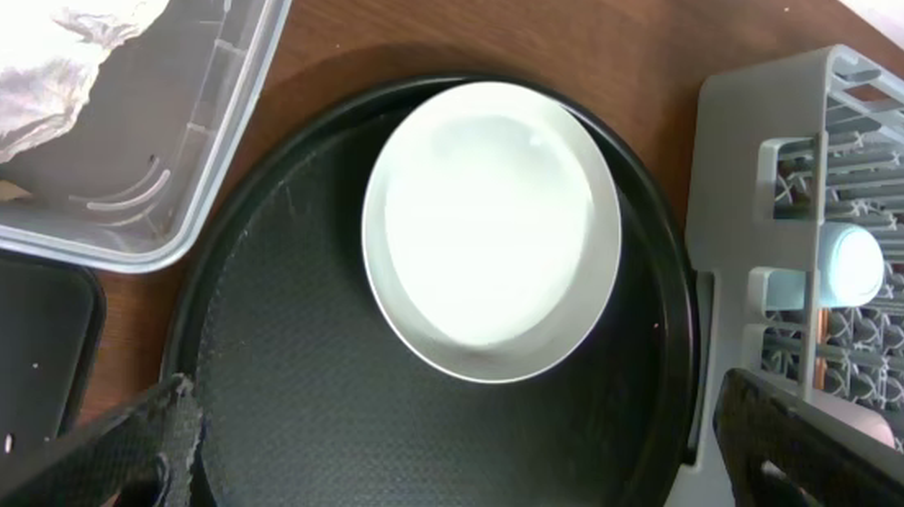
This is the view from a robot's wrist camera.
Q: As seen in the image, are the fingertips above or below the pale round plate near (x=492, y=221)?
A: In the image, the fingertips are below the pale round plate near (x=492, y=221).
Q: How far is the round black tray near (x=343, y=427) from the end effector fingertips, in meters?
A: Distance is 0.233 meters.
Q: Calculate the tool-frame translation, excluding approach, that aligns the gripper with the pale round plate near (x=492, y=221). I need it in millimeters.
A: In the gripper's frame, pointing the fingers straight at the pale round plate near (x=492, y=221) calls for a shift of 19 millimeters to the right and 87 millimeters down.
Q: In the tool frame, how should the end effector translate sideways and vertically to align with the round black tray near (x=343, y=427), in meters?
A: Move the gripper 0.068 meters to the left and 0.169 meters down.
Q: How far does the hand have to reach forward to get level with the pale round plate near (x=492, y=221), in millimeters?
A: I'd say 243 millimeters.
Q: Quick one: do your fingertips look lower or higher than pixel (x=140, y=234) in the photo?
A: The fingertips are lower in the photo.
